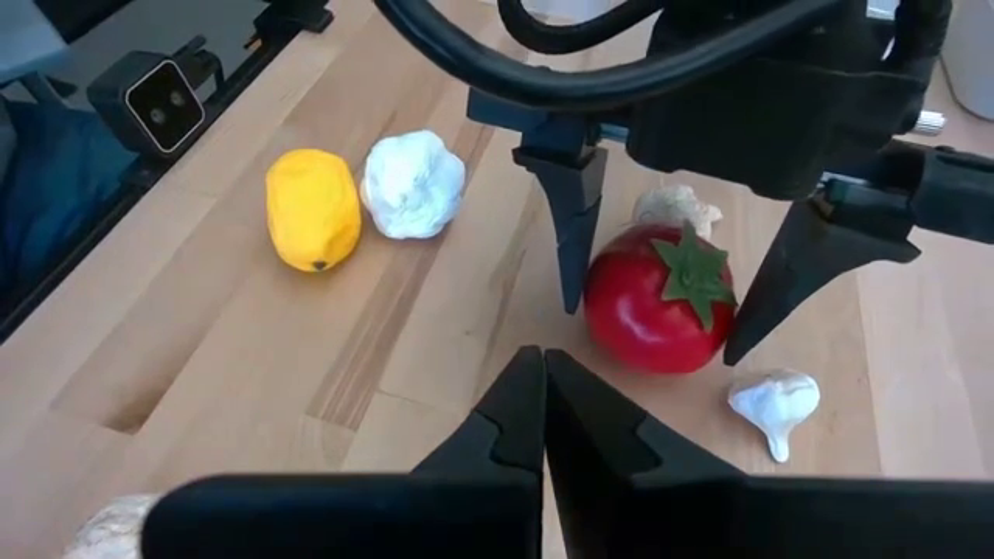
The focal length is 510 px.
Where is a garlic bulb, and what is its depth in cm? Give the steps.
Position in the image: (774, 398)
Endpoints: (756, 425), (813, 379)
Apparent span = √((813 - 756)² + (425 - 379)²) = 73 px
Physical span ≈ 3.1 cm
Depth = focal length × physical span / apparent span = 510 × 3.1 / 73 = 21.7 cm
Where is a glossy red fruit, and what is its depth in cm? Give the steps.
Position in the image: (657, 294)
Endpoints: (584, 298), (733, 298)
Apparent span = 733 - 584 = 149 px
Physical span ≈ 6.2 cm
Depth = focal length × physical span / apparent span = 510 × 6.2 / 149 = 21.2 cm
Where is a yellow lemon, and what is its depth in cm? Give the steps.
Position in the image: (312, 196)
Endpoints: (311, 149), (316, 270)
Apparent span = √((316 - 311)² + (270 - 149)²) = 121 px
Physical span ≈ 6.3 cm
Depth = focal length × physical span / apparent span = 510 × 6.3 / 121 = 26.6 cm
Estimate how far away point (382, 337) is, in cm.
25.6
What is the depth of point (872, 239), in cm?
16.0
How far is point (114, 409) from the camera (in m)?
0.23
